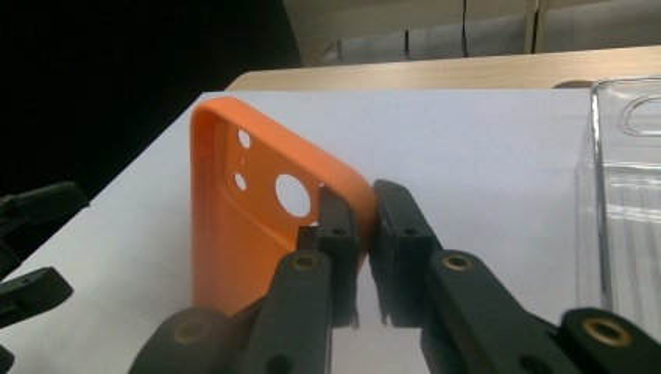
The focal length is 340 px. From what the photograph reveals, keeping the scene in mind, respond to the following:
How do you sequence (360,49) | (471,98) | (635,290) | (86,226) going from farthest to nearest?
(360,49) → (86,226) → (471,98) → (635,290)

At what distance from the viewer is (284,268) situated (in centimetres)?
6.4

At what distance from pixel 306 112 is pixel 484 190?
9.85 inches

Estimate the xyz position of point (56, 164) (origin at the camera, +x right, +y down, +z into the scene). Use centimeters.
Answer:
(-70.0, -5.6, 86.2)

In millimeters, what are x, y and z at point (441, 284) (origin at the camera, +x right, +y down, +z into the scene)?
(21, 18, 63)

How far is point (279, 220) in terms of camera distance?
0.12 meters

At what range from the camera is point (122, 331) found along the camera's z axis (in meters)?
0.30

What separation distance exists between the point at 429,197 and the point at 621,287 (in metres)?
0.14

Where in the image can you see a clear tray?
(624, 194)

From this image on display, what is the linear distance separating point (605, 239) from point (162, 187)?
446mm

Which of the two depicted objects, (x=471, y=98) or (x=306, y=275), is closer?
(x=306, y=275)

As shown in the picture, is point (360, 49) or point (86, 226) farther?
point (360, 49)

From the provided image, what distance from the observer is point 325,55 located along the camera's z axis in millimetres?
2179

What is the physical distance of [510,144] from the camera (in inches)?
11.75

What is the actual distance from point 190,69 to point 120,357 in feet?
4.21

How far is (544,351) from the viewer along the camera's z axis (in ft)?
0.15

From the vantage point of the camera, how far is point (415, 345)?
8.46 inches

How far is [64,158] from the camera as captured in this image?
0.88 m
